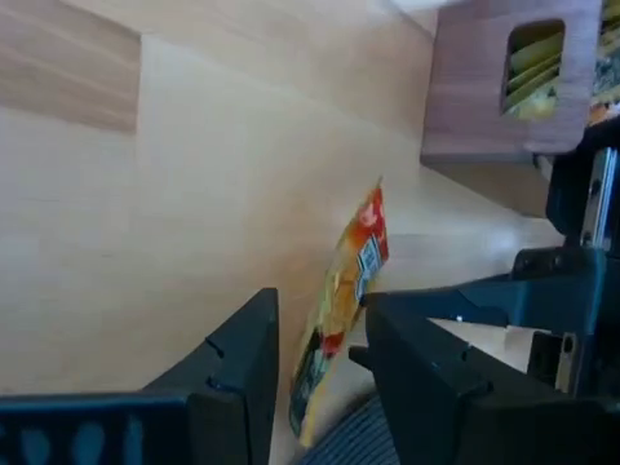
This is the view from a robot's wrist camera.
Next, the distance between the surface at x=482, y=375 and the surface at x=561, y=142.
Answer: The vector from the surface at x=482, y=375 to the surface at x=561, y=142 has a length of 14.0 cm.
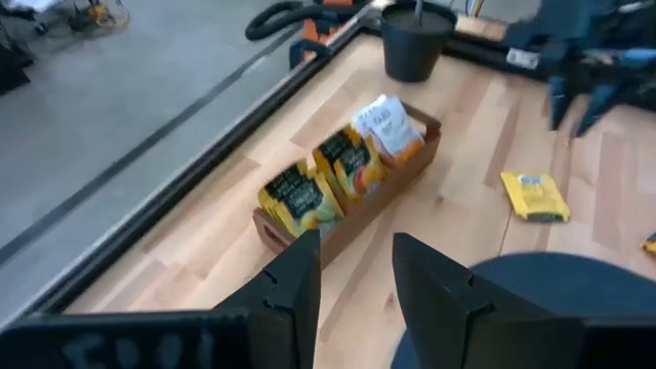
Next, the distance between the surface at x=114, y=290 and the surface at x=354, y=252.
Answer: The vector from the surface at x=114, y=290 to the surface at x=354, y=252 has a length of 25.5 cm.
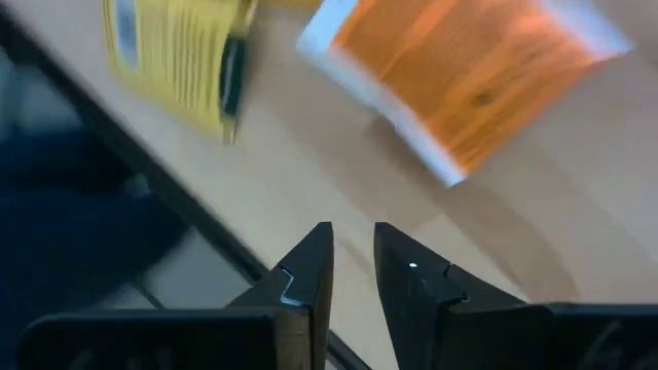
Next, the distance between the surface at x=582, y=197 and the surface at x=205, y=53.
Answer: The vector from the surface at x=582, y=197 to the surface at x=205, y=53 has a length of 15.6 cm.
